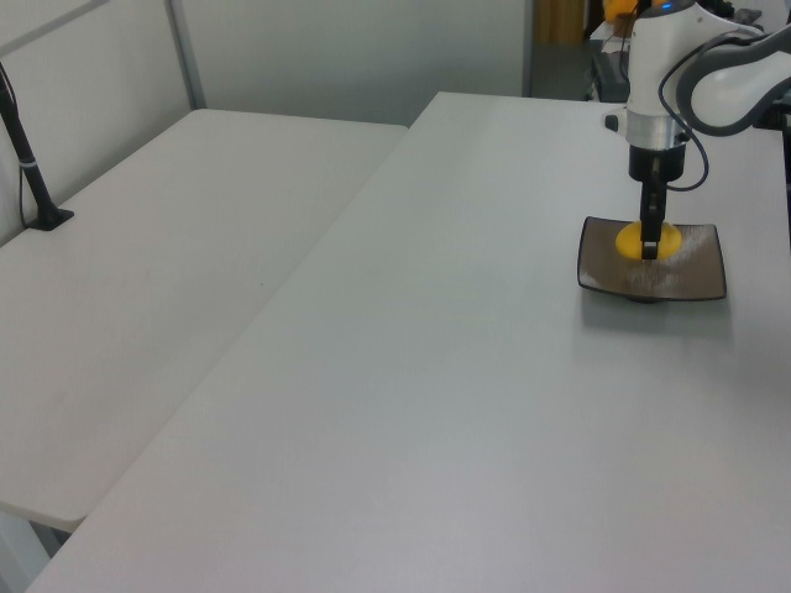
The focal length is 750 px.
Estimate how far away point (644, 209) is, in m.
1.06
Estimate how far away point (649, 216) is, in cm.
106.2
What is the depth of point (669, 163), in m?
1.04
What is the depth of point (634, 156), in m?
1.06
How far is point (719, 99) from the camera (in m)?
0.87
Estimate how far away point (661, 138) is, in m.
1.02
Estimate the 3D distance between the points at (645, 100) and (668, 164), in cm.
10.0
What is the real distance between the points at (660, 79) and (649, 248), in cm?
25.5
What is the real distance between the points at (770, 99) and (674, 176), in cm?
20.6
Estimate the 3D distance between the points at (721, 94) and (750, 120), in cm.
5.2
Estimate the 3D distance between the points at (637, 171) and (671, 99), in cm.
11.5
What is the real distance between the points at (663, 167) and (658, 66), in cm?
14.6
